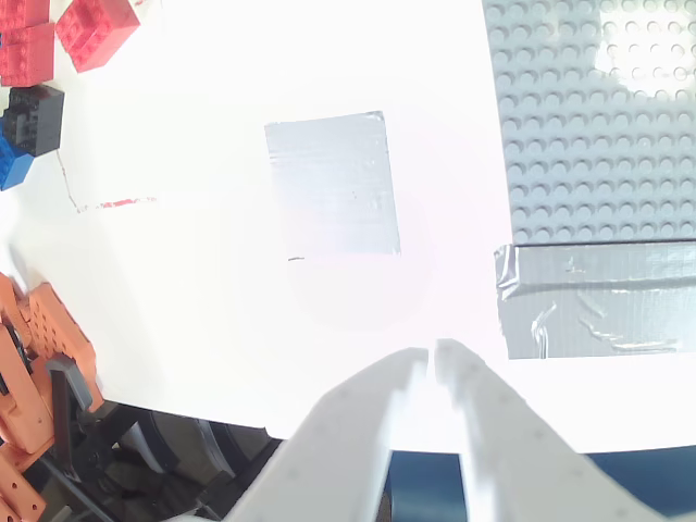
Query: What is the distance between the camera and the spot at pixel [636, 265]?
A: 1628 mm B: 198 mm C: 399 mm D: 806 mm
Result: B
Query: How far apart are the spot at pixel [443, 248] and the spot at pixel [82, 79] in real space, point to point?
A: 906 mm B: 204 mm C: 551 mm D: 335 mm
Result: B
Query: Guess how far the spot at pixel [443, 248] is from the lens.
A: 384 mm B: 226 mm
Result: B
